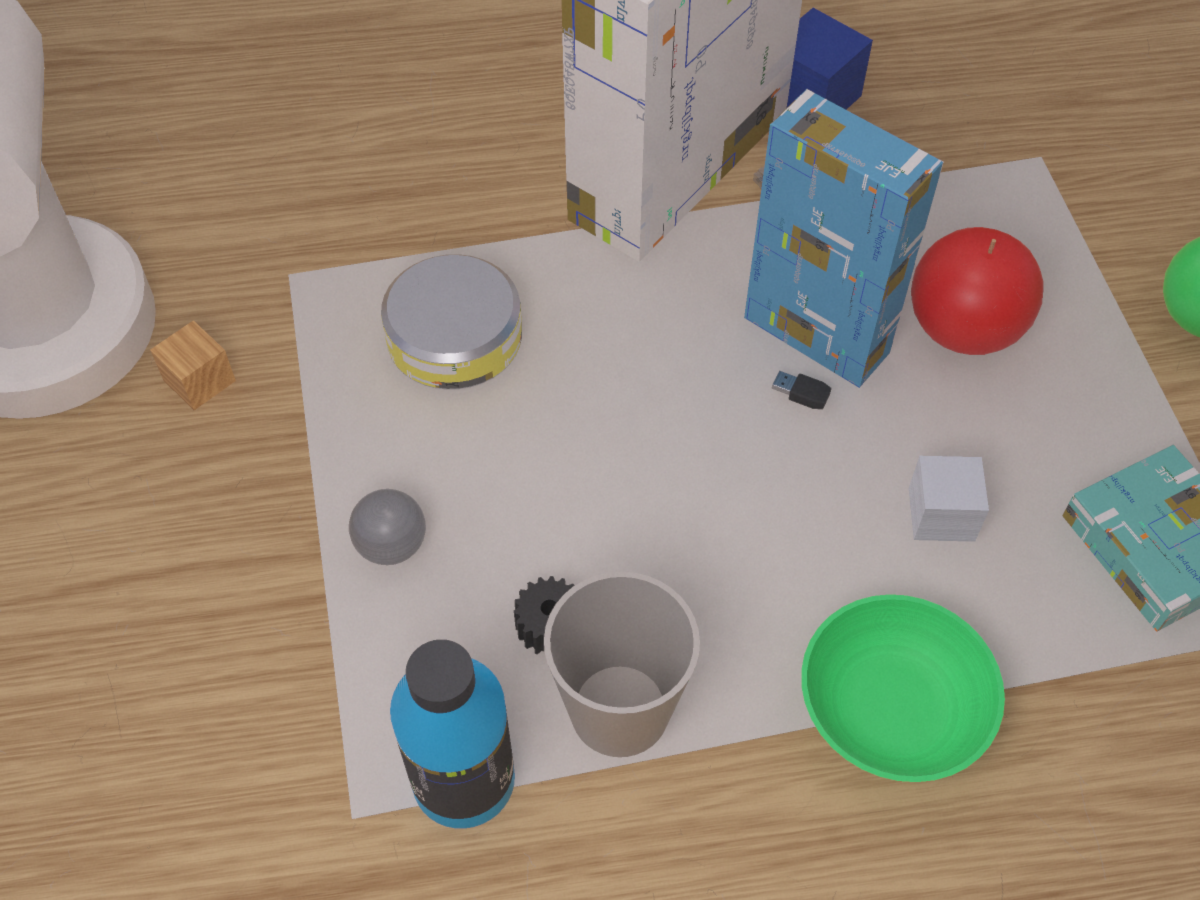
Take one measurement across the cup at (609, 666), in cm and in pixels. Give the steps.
Real size ≈ 9.0 cm
Edge pixels: (577, 734), (652, 578)
Apparent size = √((652 − 577)² + (734 − 578)²) = 173 px
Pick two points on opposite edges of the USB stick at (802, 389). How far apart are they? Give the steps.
Real size ≈ 3.4 cm
Edge pixels: (775, 379), (827, 399)
Apparent size = √((827 − 775)² + (399 − 379)²) = 56 px
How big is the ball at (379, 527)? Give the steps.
Real size ≈ 4.1 cm
Edge pixels: (349, 527), (425, 527)
Apparent size = 425 − 349 = 76 px
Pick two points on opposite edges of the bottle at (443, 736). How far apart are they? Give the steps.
Real size ≈ 5.1 cm
Edge pixels: (399, 749), (507, 718)
Apparent size = √((507 − 399)² + (749 − 718)²) = 112 px
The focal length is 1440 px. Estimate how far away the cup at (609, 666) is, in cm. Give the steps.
Depth = focal length × real size ÷ apparent size = 1440 × 9.0 ÷ 173 = 74.9 cm
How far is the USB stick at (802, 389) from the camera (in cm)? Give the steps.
Depth = focal length × real size ÷ apparent size = 1440 × 3.4 ÷ 56 = 87.4 cm
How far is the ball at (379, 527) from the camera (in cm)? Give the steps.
Depth = focal length × real size ÷ apparent size = 1440 × 4.1 ÷ 76 = 77.7 cm
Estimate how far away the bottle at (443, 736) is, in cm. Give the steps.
Depth = focal length × real size ÷ apparent size = 1440 × 5.1 ÷ 112 = 65.6 cm
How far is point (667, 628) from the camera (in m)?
0.732
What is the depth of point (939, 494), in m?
0.802
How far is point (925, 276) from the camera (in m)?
0.865
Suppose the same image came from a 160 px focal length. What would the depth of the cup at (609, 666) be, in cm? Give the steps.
Depth = focal length × real size ÷ apparent size = 160 × 9.0 ÷ 173 = 8.3 cm
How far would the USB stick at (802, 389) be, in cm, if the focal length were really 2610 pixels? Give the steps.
Depth = focal length × real size ÷ apparent size = 2610 × 3.4 ÷ 56 = 158.5 cm
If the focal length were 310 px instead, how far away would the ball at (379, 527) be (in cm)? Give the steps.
Depth = focal length × real size ÷ apparent size = 310 × 4.1 ÷ 76 = 16.7 cm
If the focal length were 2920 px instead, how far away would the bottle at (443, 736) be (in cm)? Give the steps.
Depth = focal length × real size ÷ apparent size = 2920 × 5.1 ÷ 112 = 133.0 cm
